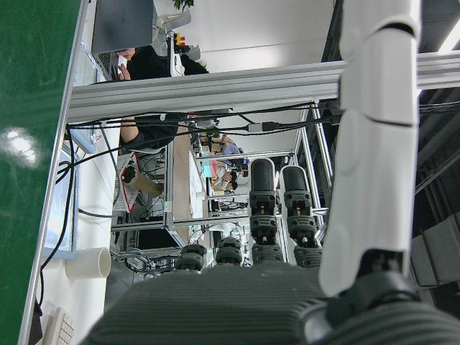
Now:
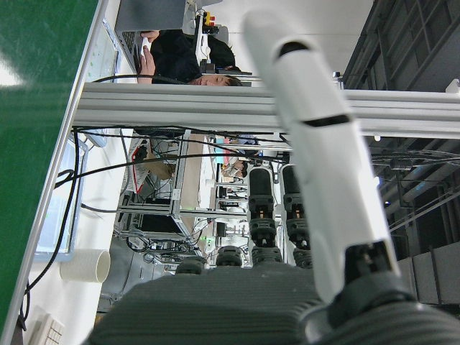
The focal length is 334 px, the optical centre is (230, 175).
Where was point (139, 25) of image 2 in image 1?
[113, 46]
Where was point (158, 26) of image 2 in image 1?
[131, 45]
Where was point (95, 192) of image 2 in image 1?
[90, 200]
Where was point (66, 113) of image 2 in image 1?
[65, 98]
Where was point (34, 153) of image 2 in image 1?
[46, 123]
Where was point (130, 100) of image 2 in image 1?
[113, 96]
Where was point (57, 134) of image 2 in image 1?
[60, 112]
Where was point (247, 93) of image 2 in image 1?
[209, 78]
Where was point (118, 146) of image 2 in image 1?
[106, 158]
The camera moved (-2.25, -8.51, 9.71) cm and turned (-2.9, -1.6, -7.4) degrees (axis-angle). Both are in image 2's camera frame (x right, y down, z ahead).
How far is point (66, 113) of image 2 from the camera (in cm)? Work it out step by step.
Same point in image 1: (65, 98)
Lens distortion: small
Corrected for the turn = (65, 98) rotated by (2.9, 1.6, 7.4) degrees = (86, 61)
Parallax in y = 61 − 113 = -52 px
Pixels from centre = 61 − 175 = -114 px
Depth = (focal length × move down − pixels from centre × move ahead) / parallax = (334 × (-8.51) − (-114) × 9.71) / (-52) = (-2842.34 − (-1106.94)) / (-52) = -1735.4 / (-52) = 33.4 cm
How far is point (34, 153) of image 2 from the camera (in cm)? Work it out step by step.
Same point in image 1: (46, 123)
Lens distortion: small
Corrected for the turn = (46, 123) rotated by (2.9, 1.6, 7.4) degrees = (65, 84)
Parallax in y = 84 − 153 = -69 px
Pixels from centre = 84 − 175 = -91 px
Depth = (focal length × move down − pixels from centre × move ahead) / parallax = (334 × (-8.51) − (-91) × 9.71) / (-69) = (-2842.34 − (-883.61)) / (-69) = -1958.73 / (-69) = 28.4 cm
